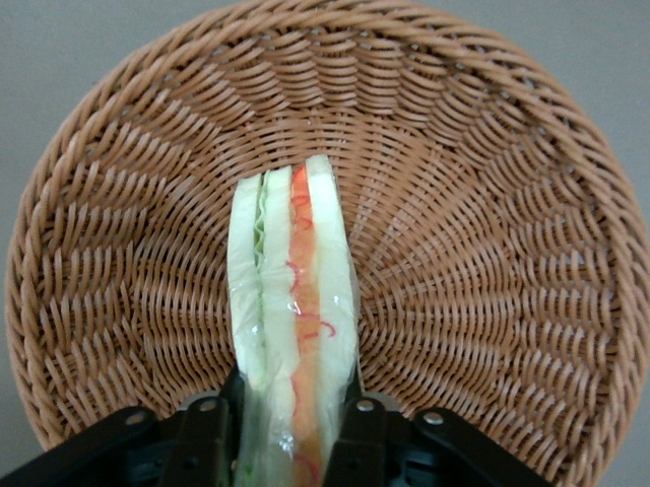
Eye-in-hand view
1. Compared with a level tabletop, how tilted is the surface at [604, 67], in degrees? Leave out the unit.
0
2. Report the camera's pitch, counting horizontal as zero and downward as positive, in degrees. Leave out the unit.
83
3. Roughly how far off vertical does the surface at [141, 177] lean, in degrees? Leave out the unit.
37
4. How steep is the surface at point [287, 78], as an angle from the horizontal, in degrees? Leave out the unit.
56
